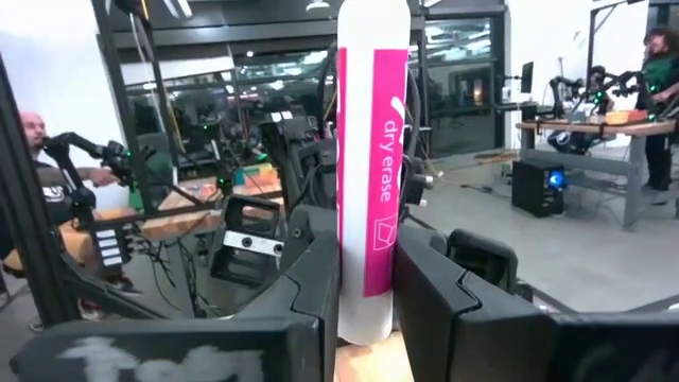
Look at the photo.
The estimated depth of the point at (475, 52) from the camera is 5.03 m.
The pink dry-erase marker at (370, 159) lies at roughly 0.08 m from the camera.
The distance from the camera to the point at (536, 255) is 2.56 m.
The point at (495, 86) lies at a distance from the pink dry-erase marker at (370, 159) of about 5.81 m.
Relative to the camera, the point at (476, 162) sits at a depth of 5.36 m.
Of the point at (591, 242) and the point at (495, 86), the one with the larger depth is the point at (495, 86).
Looking through the camera, the point at (233, 219) is about 0.22 m away.
The z-distance from the camera to the point at (639, 207) is 2.80 m.
